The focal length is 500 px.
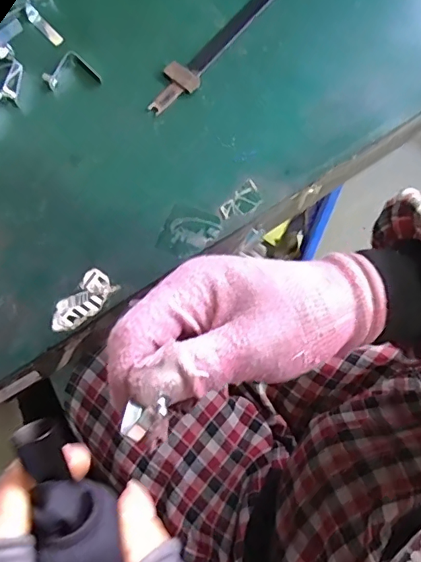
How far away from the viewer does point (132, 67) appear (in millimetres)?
341

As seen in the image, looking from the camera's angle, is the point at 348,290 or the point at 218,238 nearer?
the point at 348,290

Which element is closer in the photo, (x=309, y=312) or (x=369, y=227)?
(x=309, y=312)

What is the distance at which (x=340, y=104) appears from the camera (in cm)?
34.0

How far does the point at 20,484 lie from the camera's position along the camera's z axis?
176mm

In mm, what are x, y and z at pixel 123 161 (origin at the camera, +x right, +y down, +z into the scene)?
(-56, -77, 324)

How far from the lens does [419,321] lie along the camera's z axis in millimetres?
257

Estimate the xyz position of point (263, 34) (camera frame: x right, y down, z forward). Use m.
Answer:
(0.037, -0.172, 0.349)

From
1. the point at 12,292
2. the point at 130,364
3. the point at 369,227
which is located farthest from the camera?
the point at 369,227

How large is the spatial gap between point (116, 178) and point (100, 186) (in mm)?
11

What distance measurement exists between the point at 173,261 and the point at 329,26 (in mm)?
208

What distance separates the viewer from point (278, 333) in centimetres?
22.0

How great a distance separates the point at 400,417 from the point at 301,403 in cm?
8.2

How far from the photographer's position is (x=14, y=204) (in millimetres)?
317

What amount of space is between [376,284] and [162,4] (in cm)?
25.7

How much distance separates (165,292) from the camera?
0.765 feet

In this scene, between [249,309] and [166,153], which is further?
[166,153]

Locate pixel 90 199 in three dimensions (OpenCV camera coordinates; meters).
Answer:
(-0.076, -0.052, 0.317)

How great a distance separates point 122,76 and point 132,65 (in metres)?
0.011

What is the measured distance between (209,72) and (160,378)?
0.221 meters

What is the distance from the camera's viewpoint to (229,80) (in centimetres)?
33.8

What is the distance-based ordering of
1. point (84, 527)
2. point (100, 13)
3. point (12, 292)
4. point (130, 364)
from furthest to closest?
point (100, 13)
point (12, 292)
point (130, 364)
point (84, 527)

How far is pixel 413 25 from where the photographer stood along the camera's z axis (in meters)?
0.361
